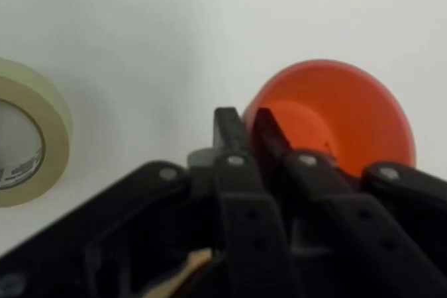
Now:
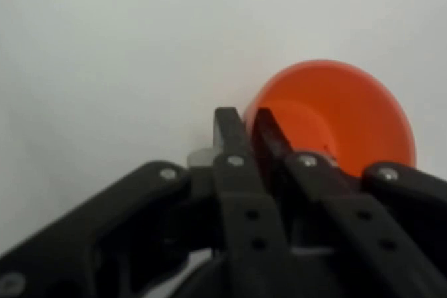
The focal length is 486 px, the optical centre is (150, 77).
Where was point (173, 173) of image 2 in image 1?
on the gripper
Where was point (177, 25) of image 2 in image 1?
out of view
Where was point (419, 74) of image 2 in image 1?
[380, 36]
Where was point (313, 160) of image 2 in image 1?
on the gripper
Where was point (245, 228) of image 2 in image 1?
on the gripper
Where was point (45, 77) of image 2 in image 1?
out of view
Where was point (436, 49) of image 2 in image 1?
[396, 24]
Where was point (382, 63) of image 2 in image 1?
[362, 22]
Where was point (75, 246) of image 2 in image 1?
on the gripper
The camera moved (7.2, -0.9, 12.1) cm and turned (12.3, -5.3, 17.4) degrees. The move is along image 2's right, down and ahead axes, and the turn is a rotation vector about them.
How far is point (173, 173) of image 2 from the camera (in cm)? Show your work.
Same point in image 1: it moves with the camera, so can't triangulate
Depth ≈ 12.0 cm
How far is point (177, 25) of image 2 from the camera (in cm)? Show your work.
Same point in image 1: out of view, so can't triangulate
Depth ≈ 20.6 cm
